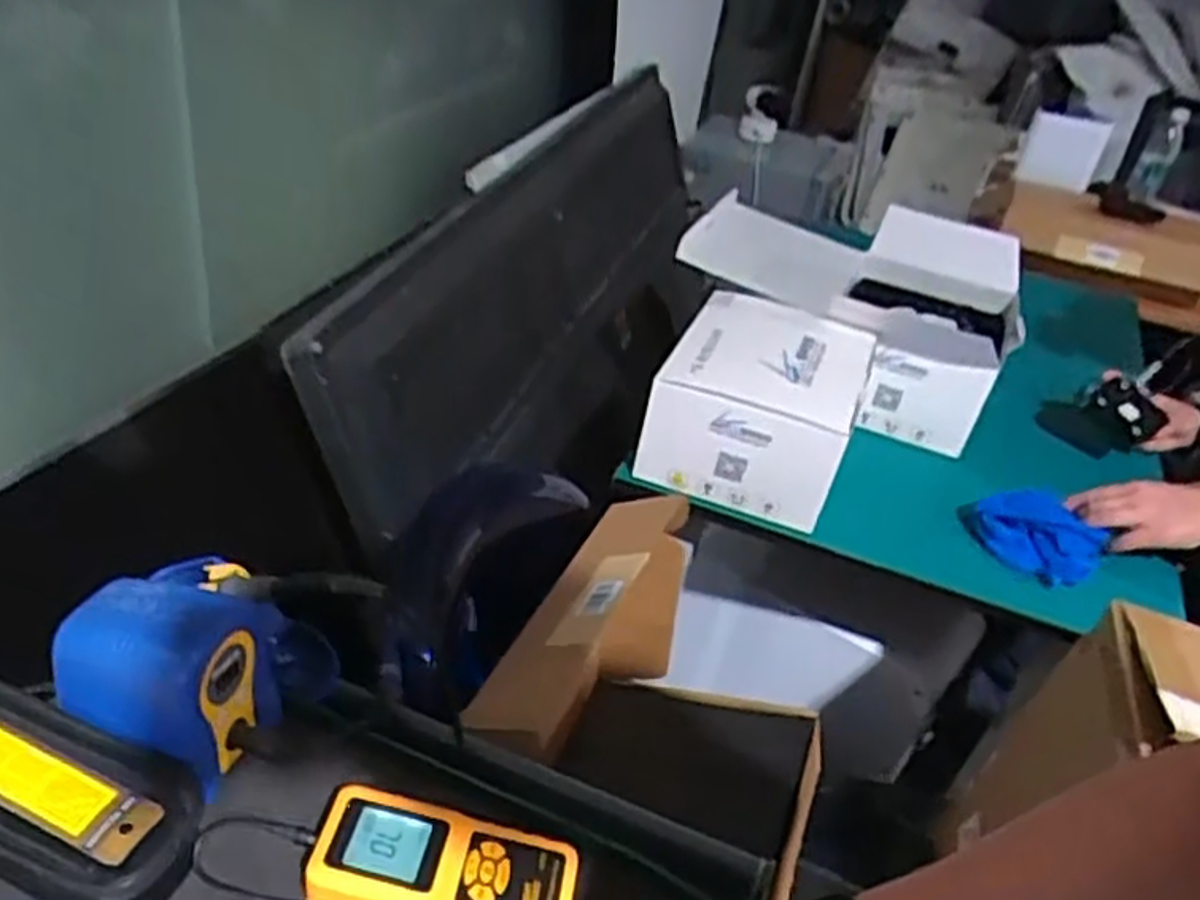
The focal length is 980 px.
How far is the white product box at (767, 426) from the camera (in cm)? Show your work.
Endpoints: (785, 307), (720, 507)
True size ≈ 23.7 cm
Size in the image = sqrt((785 - 720)^2 + (507 - 307)^2) = 210 px
Depth = focal length * true size / size in the image = 980 * 23.7 / 210 = 110.6 cm
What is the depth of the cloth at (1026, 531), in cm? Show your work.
Endpoints: (965, 505), (1096, 571)
True size ≈ 15.5 cm
Size in the image = sqrt((1096 - 965)^2 + (571 - 505)^2) = 147 px
Depth = focal length * true size / size in the image = 980 * 15.5 / 147 = 103.3 cm
